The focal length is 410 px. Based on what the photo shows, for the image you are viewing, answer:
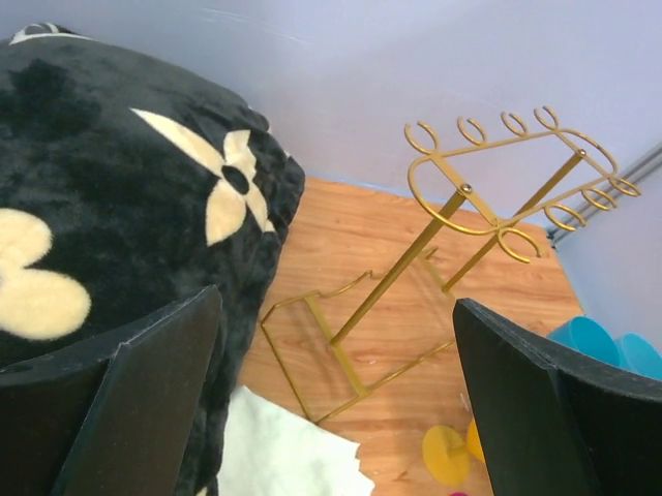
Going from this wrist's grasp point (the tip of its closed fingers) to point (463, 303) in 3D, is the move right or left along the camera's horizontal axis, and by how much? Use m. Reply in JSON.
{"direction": "right", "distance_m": 0.044}

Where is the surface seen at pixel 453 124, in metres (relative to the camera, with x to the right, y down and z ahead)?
(0.201, -0.220, 0.697)

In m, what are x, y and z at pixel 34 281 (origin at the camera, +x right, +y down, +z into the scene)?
(-0.181, 0.018, 0.239)

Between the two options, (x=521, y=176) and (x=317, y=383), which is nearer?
(x=317, y=383)

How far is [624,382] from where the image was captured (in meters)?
0.07

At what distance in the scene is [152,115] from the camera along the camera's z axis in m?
0.35

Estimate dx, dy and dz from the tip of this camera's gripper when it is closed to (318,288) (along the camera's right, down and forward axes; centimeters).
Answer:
(-2.9, 3.8, 46.7)

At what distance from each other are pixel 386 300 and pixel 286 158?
11.05 inches

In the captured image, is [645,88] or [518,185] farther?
[518,185]

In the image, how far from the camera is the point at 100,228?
0.28 m

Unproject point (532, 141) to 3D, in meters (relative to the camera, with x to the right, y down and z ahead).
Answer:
(0.364, -0.207, 0.750)

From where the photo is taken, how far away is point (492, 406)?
11.0 centimetres

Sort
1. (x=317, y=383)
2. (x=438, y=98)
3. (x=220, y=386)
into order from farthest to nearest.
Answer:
(x=438, y=98) → (x=317, y=383) → (x=220, y=386)

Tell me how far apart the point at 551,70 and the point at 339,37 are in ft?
1.13

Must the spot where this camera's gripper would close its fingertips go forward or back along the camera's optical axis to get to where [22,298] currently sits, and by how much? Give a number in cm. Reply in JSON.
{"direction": "forward", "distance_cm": 8.3}

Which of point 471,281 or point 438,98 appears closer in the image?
point 438,98

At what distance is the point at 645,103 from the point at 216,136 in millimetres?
752

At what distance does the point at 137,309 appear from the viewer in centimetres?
27.4

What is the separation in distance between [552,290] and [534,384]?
0.86 metres

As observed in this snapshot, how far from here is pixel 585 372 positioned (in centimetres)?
7.9

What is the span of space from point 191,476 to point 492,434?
0.872 ft

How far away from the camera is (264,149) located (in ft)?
1.53

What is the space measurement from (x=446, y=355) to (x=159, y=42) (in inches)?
23.92

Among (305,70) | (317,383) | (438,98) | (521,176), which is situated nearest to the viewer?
(317,383)

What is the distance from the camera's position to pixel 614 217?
2.889 feet

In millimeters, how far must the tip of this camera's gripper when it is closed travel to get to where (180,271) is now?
206

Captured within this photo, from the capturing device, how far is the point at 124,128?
32.1cm
